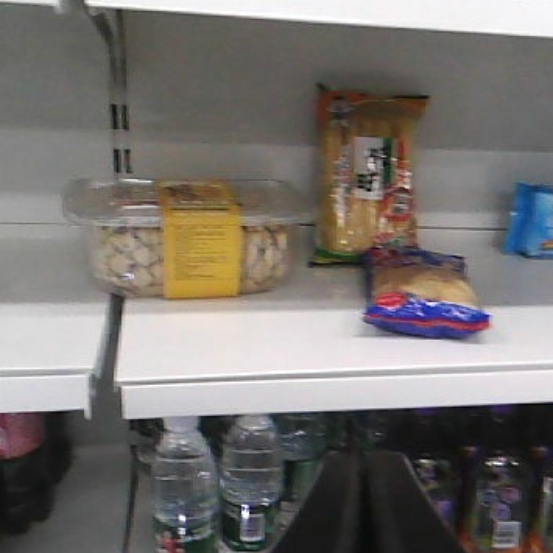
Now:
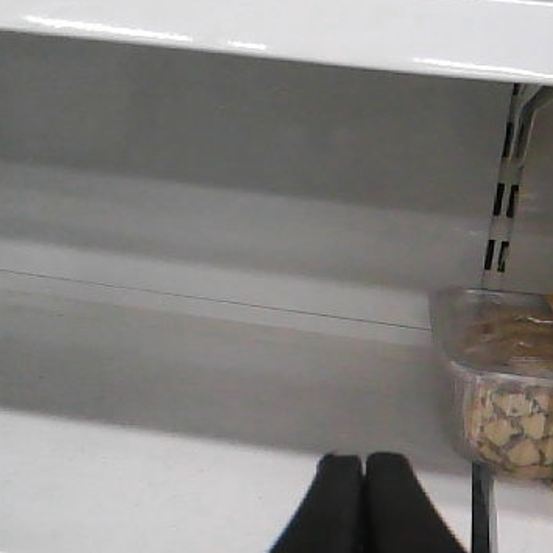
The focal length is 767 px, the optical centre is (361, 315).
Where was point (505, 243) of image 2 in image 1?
[127, 151]
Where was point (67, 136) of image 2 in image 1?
out of view
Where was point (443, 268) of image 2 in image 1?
[82, 174]
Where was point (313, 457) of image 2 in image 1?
out of view
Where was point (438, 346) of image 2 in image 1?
[67, 211]
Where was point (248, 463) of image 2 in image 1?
out of view
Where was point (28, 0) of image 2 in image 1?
out of view
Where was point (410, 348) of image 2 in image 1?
[67, 240]
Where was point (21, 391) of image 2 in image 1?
out of view
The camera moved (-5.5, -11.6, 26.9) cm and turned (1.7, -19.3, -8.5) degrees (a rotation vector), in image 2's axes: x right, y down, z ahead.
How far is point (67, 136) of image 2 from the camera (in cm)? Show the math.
Same point in image 1: out of view, so can't triangulate
Estimated depth ≈ 68.6 cm
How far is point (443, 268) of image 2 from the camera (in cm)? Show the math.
Same point in image 1: (82, 174)
Lens distortion: small
With the camera's turn undone = (82, 174) rotated by (-1.7, 19.3, 8.5) degrees = (372, 186)
Disparity in y = 186 - 268 = -82 px
Pixels from centre = 186 - 315 = -129 px
Depth = (focal length × move down - pixels from centre × move ahead) / disparity = (767 × (-11.6) - (-129) × 26.9) / (-82) = (-8897.2 - (-3470.1)) / (-82) = -5427.1 / (-82) = 66.2 cm
